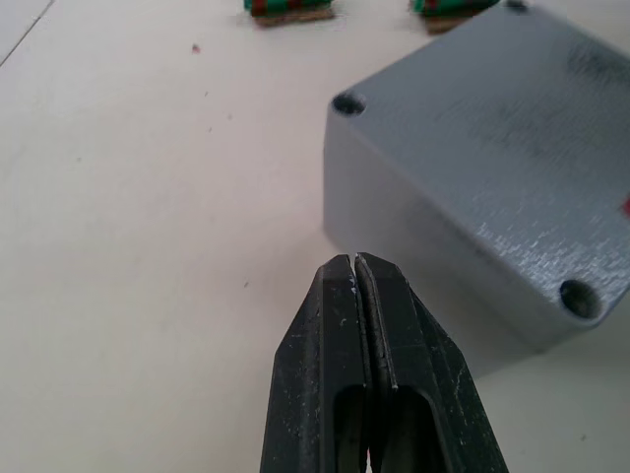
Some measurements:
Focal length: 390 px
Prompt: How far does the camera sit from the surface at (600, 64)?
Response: I'd estimate 10.2 centimetres.

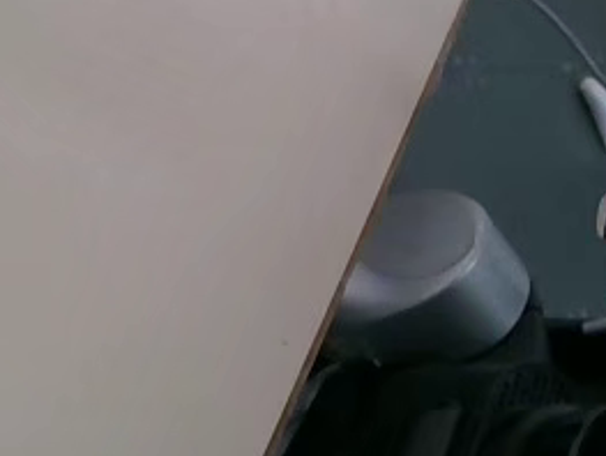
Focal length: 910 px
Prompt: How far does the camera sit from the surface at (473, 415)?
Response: I'd estimate 33.5 centimetres.

